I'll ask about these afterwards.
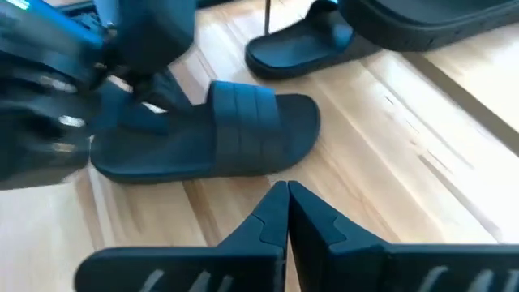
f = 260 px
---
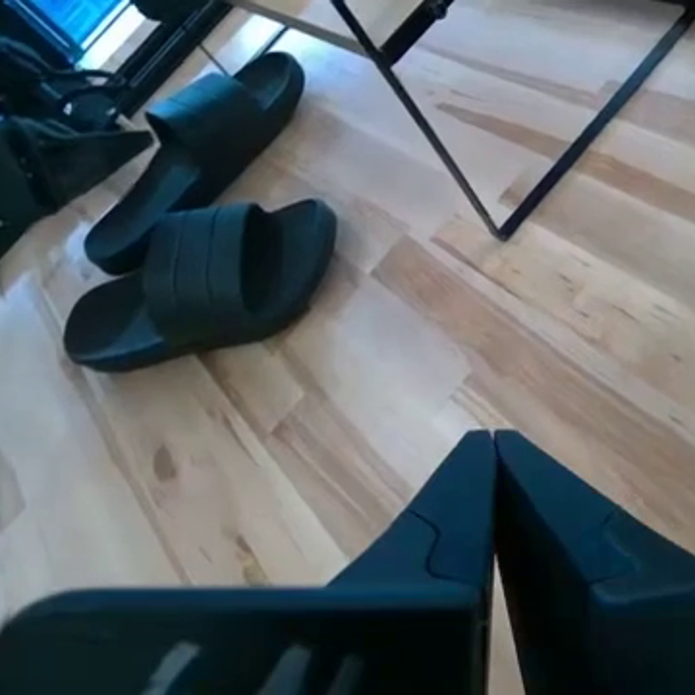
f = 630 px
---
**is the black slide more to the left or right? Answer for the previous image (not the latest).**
right

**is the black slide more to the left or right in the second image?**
left

